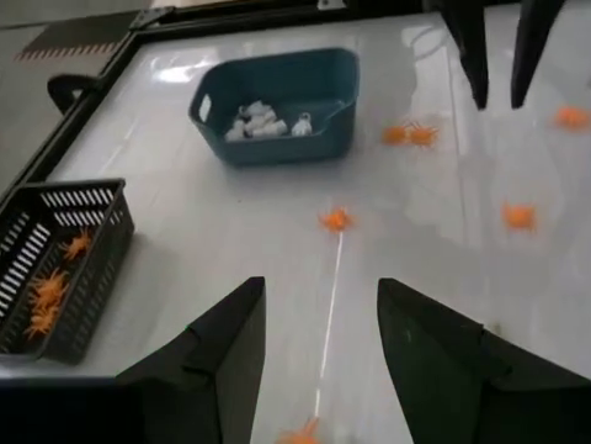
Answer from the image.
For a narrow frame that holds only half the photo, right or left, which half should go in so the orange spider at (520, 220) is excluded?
left
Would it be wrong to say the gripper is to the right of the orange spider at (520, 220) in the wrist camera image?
yes
